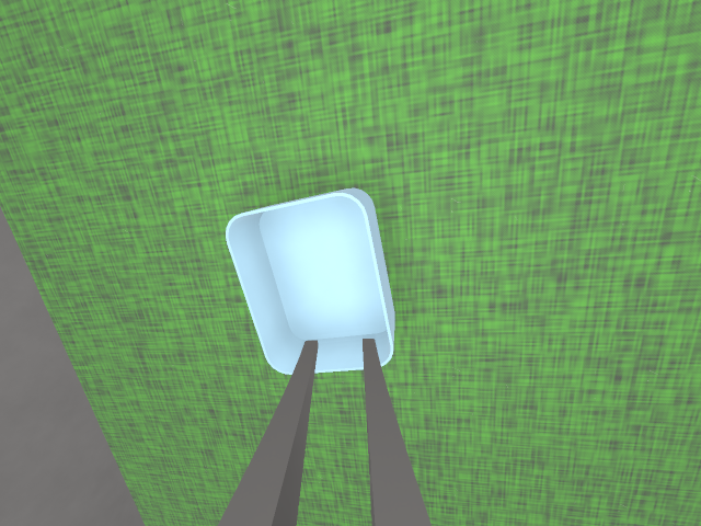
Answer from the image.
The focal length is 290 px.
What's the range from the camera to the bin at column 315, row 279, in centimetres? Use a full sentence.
The range from the camera to the bin at column 315, row 279 is 29.5 centimetres.
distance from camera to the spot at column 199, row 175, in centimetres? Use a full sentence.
The spot at column 199, row 175 sits 28.6 centimetres from the camera.
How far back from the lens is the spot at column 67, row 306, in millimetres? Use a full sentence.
The range from the camera to the spot at column 67, row 306 is 370 millimetres.
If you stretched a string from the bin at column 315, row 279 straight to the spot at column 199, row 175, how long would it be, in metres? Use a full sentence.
The estimated distance from the spot at column 199, row 175 to the bin at column 315, row 279 is 0.154 metres.
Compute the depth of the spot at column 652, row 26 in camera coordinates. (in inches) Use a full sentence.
The z-distance from the camera to the spot at column 652, row 26 is 7.8 inches.
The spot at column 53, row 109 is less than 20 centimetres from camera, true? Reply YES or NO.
NO
